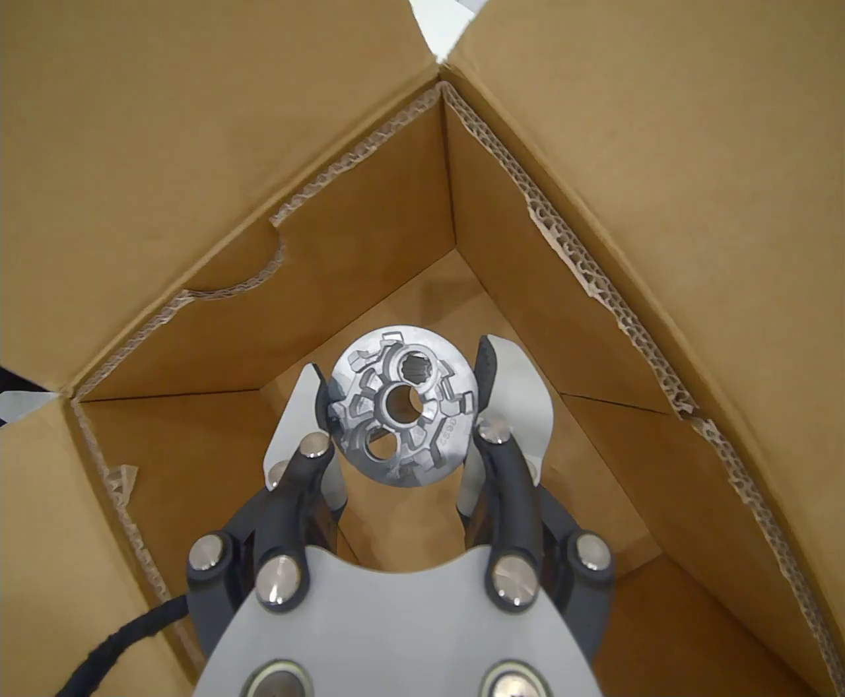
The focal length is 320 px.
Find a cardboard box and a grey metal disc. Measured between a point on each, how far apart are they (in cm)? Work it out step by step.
Cardboard box: pixel (594, 198), depth ≈ 9.6 cm
Grey metal disc: pixel (434, 439), depth ≈ 11.7 cm
Difference in the image plane ≈ 9.4 cm
Depth difference = 11.7 − 9.6 = 2.1 cm
Total distance = √(difference in the image plane² + depth difference²) = √(9.4² + 2.1²) = 9.6 cm
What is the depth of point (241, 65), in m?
0.09
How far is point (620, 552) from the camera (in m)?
0.24
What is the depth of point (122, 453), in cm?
15.6
